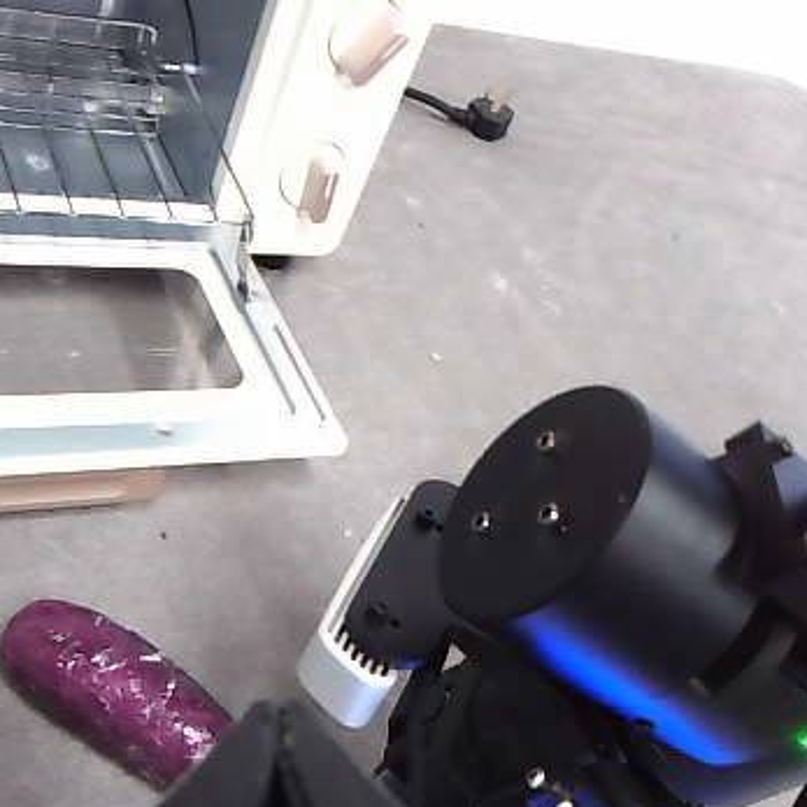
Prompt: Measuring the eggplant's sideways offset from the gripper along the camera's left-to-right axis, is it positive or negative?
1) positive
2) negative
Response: 2)

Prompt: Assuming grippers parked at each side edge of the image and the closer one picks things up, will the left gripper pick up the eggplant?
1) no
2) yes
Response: 2)

